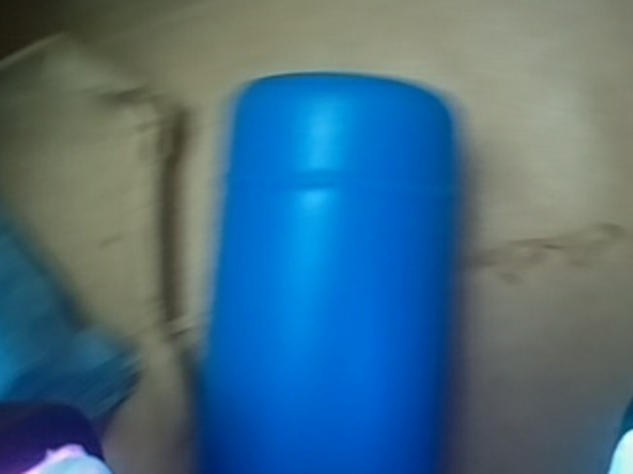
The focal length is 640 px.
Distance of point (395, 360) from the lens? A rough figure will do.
8 centimetres
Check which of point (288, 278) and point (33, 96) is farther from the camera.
Point (33, 96)
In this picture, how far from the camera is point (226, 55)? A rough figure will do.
12 centimetres
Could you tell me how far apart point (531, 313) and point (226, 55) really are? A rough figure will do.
7 centimetres
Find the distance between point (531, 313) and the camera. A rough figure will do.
10 centimetres
